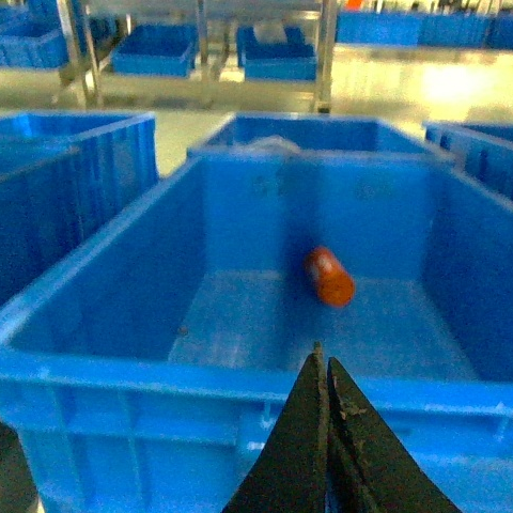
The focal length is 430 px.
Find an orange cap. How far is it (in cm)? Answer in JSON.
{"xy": [335, 285], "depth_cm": 50.7}
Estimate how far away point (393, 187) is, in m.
0.536
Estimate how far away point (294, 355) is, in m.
0.437
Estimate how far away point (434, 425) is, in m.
0.160
